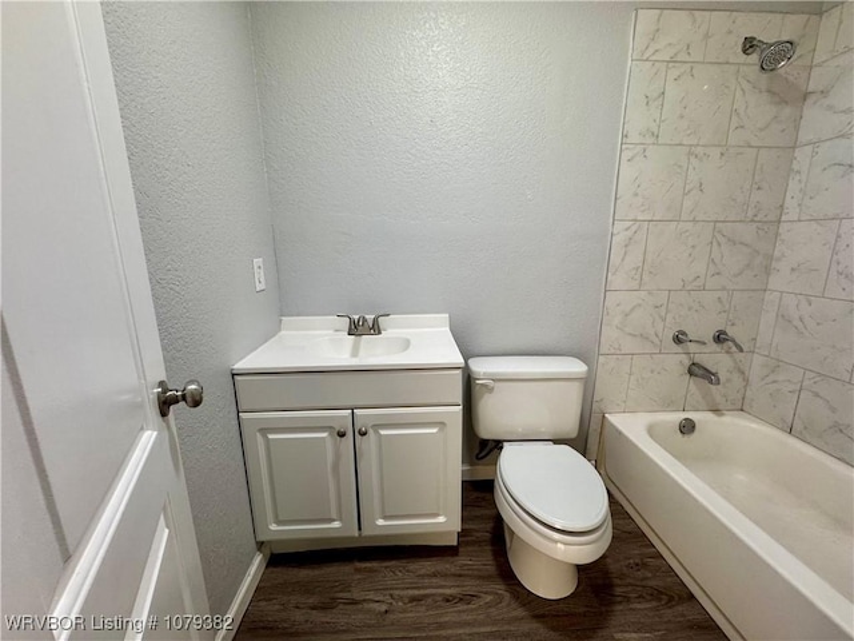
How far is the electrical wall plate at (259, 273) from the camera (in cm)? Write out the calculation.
Opposite edges: (257, 257), (260, 292)
Real size ≈ 13.5 cm
Size in the image = √((260 - 257)² + (292 - 257)²) = 35 px
Focal length ≈ 340 px
Distance from the camera = focal length · real size / size in the image = 340 · 13.5 / 35 = 131.1 cm
